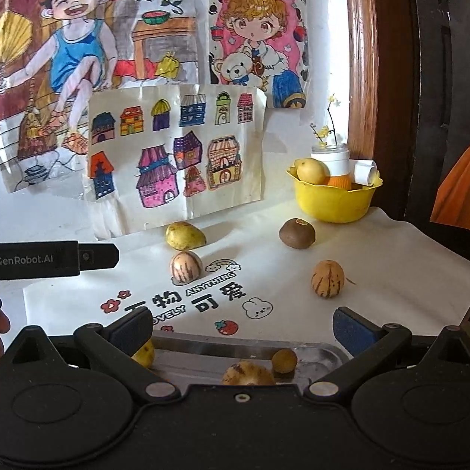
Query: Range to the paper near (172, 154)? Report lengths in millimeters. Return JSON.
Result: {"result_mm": 475}
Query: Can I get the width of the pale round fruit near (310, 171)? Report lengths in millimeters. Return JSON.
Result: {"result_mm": 63}
